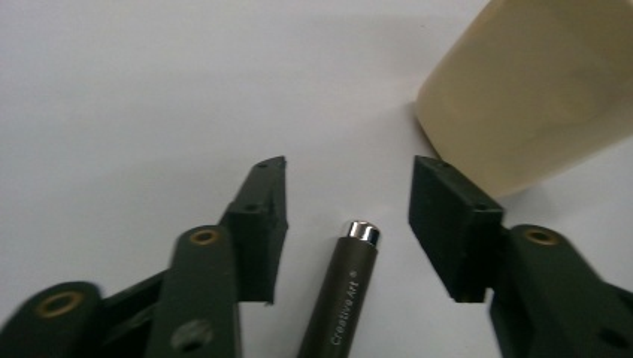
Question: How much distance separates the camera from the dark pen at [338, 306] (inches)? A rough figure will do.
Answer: Approximately 5 in.

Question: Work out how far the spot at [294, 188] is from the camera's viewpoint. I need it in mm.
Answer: It's roughly 167 mm from the lens.

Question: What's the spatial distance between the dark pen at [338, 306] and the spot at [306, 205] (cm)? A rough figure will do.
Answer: Just about 5 cm.

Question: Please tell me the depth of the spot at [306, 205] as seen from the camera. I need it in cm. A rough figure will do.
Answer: It's about 17 cm away.

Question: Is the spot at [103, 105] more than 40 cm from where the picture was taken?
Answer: No

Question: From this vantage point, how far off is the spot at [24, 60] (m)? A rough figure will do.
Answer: Looks like 0.16 m.

